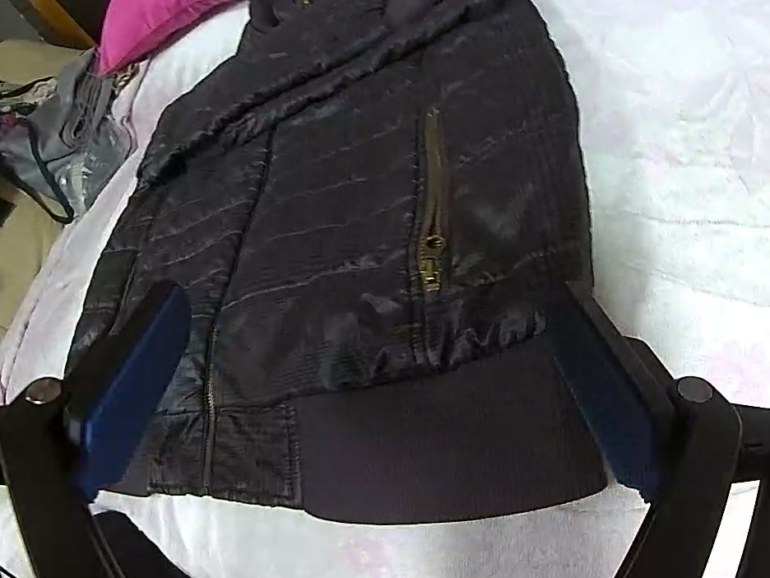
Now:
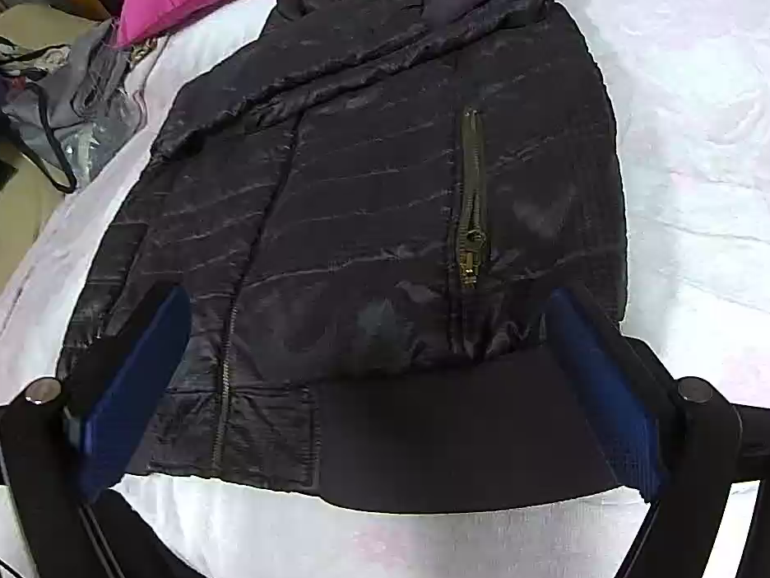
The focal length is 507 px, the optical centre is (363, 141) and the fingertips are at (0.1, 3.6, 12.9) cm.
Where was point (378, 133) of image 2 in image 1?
[346, 142]
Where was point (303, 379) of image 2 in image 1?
[280, 396]
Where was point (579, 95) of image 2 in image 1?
[538, 86]
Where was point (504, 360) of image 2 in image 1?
[469, 368]
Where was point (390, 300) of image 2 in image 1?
[354, 312]
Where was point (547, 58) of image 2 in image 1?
[506, 49]
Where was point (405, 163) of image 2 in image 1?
[372, 170]
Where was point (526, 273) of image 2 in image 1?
[487, 277]
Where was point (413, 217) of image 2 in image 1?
[378, 226]
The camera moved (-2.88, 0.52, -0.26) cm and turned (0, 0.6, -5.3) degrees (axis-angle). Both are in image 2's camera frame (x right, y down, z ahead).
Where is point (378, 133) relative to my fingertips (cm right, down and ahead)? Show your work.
Match in image 1: (346, 142)
Lens distortion: small
Without the rotation = (346, 142) rotated by (0, -0.6, 5.3) degrees = (341, 140)
Disparity in x = 341 - 378 = -37 px
Pixels from centre = 341 - 363 = -22 px
Depth = (focal length * move right - pixels from centre * move ahead) / disparity = (507 * (-2.88) - (-22) * (-0.26)) / (-37) = (-1460.16 - 5.72) / (-37) = -1465.88 / (-37) = 39.6 cm
Right of the camera = (x - centre x) * depth / focal length = (378 - 363) * 39.6 / 507 = 1.2 cm
Down from the camera = (y - centre y) * depth / focal length = (133 - 141) * 39.6 / 507 = -0.6 cm
Offset = (right, down, depth) - fingertips = (1.2, -0.6, 39.6) - (0.1, 3.6, 12.9) = (1.1, -4.2, 26.7) cm
Would closing now pinch that exact spot? no
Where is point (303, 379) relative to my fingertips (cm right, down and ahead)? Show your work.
Match in image 1: (280, 396)
Lens distortion: too large to triangulate
Estimated depth ≈ 25.6 cm
Right of the camera ≈ -3.3 cm
Down from the camera ≈ 13.1 cm
Offset = (right, down, depth) - fingertips = (-3.3, 13.1, 25.6) - (0.1, 3.6, 12.9) = (-3.4, 9.5, 12.7) cm
Would closing now pinch that exact spot? no
